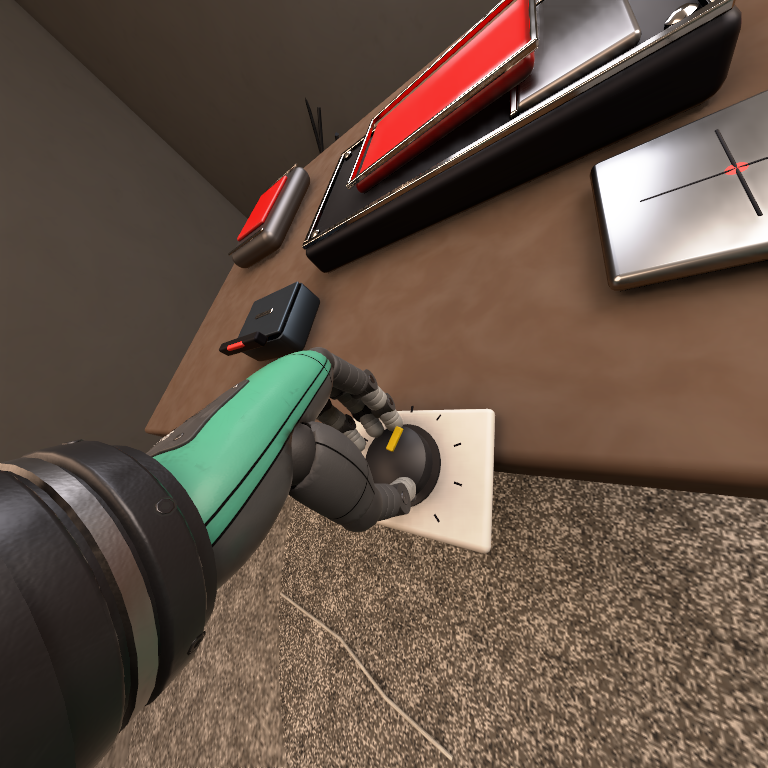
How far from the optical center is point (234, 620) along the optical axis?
3.984 feet

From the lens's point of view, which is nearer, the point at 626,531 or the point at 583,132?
the point at 583,132

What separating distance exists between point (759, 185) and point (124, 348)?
2.432 m

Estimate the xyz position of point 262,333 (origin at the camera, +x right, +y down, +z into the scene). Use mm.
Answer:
(-170, -71, 381)

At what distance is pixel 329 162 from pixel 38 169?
1989 mm

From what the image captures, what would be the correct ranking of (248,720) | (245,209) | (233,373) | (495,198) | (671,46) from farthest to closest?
(245,209) → (248,720) → (233,373) → (495,198) → (671,46)

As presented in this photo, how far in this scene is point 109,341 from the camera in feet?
5.476

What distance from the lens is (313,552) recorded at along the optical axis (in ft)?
3.718

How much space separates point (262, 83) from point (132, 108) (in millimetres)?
1020

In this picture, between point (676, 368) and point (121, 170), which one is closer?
point (676, 368)

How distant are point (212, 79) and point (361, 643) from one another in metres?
2.911

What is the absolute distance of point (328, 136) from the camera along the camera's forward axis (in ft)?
5.804

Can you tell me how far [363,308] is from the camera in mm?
352

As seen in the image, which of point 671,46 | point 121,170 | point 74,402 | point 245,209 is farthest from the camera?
point 245,209

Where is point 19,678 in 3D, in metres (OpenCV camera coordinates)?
(-0.043, 0.035, 0.032)

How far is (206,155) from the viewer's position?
202.4cm

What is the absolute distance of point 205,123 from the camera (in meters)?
1.834

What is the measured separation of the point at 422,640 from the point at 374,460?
0.922m

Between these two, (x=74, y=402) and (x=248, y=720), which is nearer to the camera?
(x=248, y=720)

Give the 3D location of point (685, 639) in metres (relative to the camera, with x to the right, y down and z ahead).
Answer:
(0.609, 0.516, 0.549)

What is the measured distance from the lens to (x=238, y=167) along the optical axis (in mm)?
2060

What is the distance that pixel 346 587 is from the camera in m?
0.990

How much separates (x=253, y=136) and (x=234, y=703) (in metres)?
3.036
